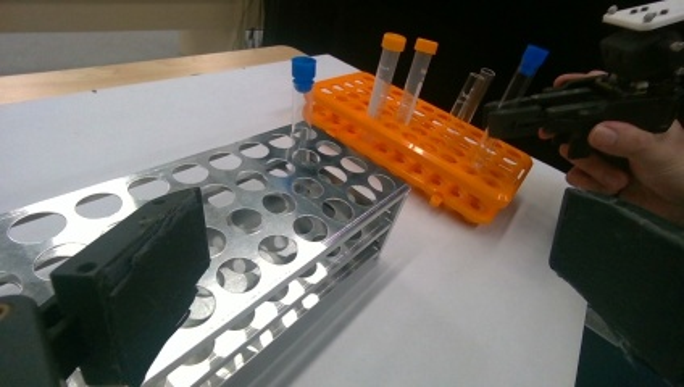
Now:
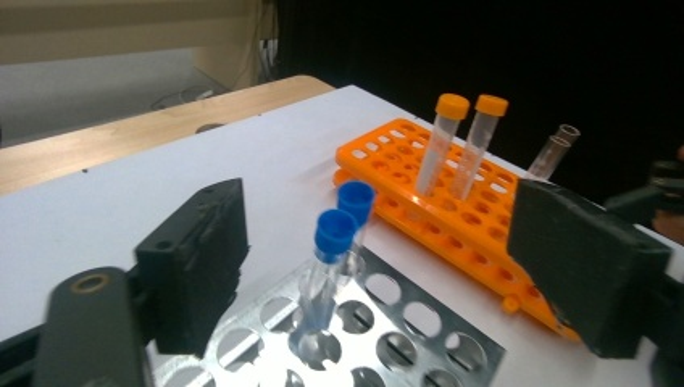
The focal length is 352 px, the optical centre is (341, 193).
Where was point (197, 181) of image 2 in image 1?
[188, 107]
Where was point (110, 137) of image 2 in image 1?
[111, 75]
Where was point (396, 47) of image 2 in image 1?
[374, 37]
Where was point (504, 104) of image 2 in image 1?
[435, 44]
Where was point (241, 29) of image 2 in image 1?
[228, 16]
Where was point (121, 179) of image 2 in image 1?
[125, 100]
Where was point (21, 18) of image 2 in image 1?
out of view
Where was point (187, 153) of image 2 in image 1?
[181, 88]
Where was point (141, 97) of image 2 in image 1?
hidden
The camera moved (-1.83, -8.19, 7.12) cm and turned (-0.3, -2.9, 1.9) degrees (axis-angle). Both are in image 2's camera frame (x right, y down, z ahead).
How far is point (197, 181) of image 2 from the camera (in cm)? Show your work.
Match in image 1: (188, 107)
Lens distortion: small
Without the rotation = (188, 107) rotated by (0.3, 2.9, -1.9) degrees = (206, 112)
Parallax in y = 112 - 181 = -69 px
Pixels from centre = 112 - 193 = -81 px
Depth = (focal length · move down - pixels from centre · move ahead) / parallax = (352 · (-8.19) - (-81) · 7.12) / (-69) = (-2882.88 - (-576.72)) / (-69) = -2306.16 / (-69) = 33.4 cm
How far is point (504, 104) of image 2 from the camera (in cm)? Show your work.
Match in image 1: (435, 44)
Lens distortion: small
Without the rotation = (435, 44) rotated by (0.3, 2.9, -1.9) degrees = (449, 36)
Parallax in y = 36 - 104 = -68 px
Pixels from centre = 36 - 193 = -157 px
Depth = (focal length · move down - pixels from centre · move ahead) / parallax = (352 · (-8.19) - (-157) · 7.12) / (-68) = (-2882.88 - (-1117.84)) / (-68) = -1765.04 / (-68) = 26.0 cm
